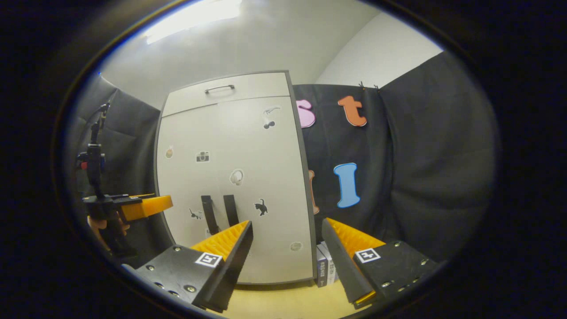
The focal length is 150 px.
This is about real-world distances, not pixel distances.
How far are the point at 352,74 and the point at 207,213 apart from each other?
6.656 feet

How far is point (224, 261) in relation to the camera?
0.07 m

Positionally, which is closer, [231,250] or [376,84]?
[231,250]

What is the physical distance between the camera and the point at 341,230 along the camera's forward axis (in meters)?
0.11

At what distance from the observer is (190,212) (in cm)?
35.5

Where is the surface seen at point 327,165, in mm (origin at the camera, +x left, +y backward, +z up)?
(-256, -812, -13)

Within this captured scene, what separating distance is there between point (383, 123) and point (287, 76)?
78.6cm

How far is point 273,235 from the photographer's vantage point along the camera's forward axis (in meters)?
0.38

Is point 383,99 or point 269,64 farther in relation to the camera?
point 269,64

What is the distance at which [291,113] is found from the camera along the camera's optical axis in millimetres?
450

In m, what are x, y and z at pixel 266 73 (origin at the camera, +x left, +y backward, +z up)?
(0.075, -0.473, 0.419)

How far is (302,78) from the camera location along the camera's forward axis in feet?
7.23

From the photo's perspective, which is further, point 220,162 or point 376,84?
point 376,84

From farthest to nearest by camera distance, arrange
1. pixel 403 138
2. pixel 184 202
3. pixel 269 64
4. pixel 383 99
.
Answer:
pixel 269 64 → pixel 383 99 → pixel 403 138 → pixel 184 202

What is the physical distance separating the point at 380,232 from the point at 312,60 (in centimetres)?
266.7

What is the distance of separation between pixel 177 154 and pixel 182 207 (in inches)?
7.79

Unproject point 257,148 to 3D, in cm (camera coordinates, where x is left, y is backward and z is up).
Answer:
(7.9, -41.1, 5.0)

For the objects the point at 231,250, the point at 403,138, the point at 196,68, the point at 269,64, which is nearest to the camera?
the point at 231,250

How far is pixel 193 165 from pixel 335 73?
2.29m

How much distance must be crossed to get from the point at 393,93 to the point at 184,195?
142.6cm

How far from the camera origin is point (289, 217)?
1.307ft

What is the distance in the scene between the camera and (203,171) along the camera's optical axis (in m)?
0.38

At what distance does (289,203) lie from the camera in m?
0.40
